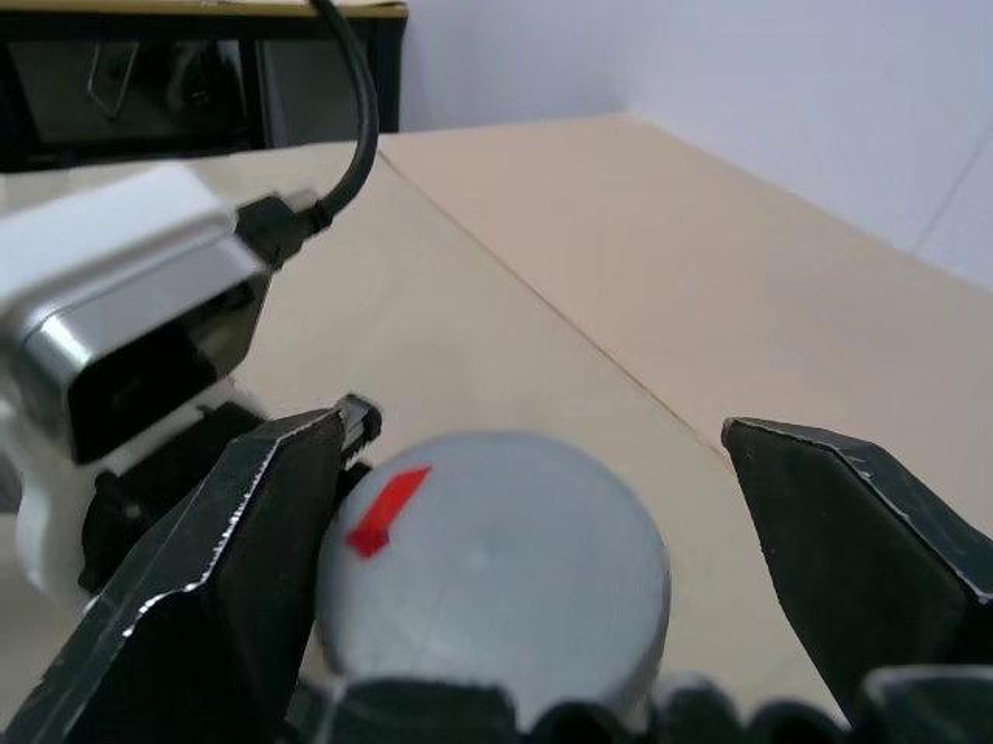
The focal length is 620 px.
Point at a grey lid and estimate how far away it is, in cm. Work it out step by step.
Location: (497, 566)
Edge pixels: (334, 522), (667, 623)
Span in the image = √((667 - 334)² + (623 - 522)²) = 348 px
Actual span ≈ 4.8 cm
Depth = focal length × actual span / span in the image = 620 × 4.8 / 348 = 8.6 cm
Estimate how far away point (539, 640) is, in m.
0.075
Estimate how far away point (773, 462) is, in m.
0.087
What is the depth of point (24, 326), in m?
0.099
